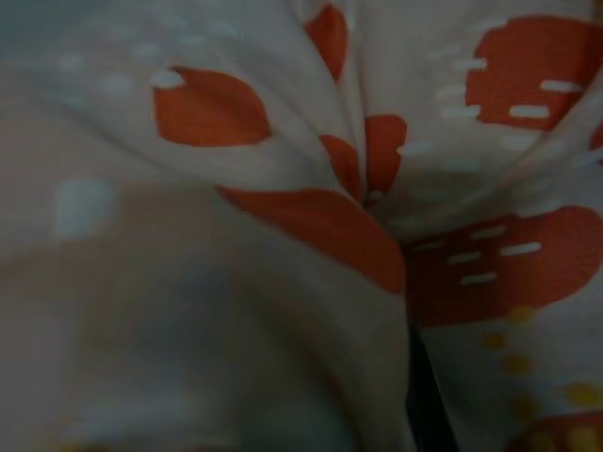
distance point (501, 78) and point (110, 432)
Measure in meters.
0.107
Give the depth of point (110, 432) relative to the camera. Measure in meters.
0.066
Point (583, 298) — depth? Measure in meters.
0.079
How far from the camera would you say point (501, 78) is? Measure in meters.
0.089
